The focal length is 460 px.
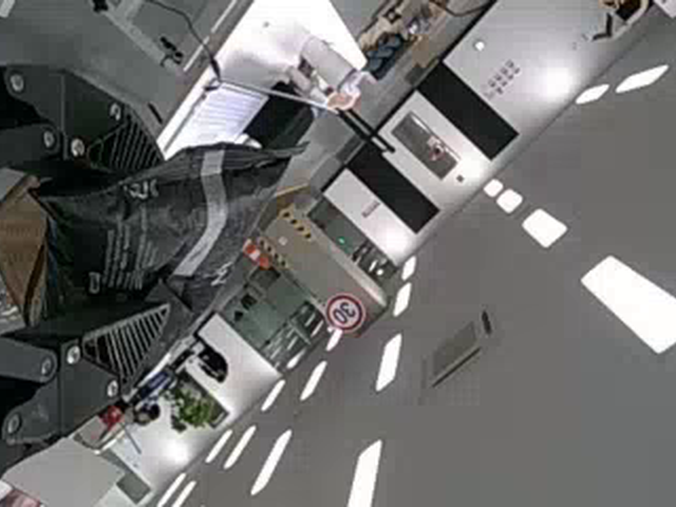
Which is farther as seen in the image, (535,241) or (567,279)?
(535,241)

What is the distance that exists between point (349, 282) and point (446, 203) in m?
2.905

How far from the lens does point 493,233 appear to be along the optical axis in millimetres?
6247

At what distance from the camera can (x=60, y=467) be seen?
132.3 centimetres

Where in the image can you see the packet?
(155,222)

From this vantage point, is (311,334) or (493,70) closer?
(493,70)

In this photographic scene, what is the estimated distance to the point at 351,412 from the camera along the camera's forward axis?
17.191 ft

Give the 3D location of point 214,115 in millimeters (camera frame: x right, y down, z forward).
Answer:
(-333, -372, 1211)

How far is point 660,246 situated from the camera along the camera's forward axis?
297.4 cm

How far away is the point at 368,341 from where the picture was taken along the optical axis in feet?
23.489

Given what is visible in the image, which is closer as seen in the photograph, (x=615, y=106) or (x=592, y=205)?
(x=592, y=205)

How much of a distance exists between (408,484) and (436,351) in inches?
64.54

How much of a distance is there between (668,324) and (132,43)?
2.898 m

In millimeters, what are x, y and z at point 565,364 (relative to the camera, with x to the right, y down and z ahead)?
(1370, 672, 2812)

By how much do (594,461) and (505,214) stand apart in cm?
471.1

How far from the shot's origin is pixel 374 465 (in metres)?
3.757

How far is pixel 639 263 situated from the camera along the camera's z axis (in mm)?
3018

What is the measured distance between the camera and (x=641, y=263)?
2.990 meters
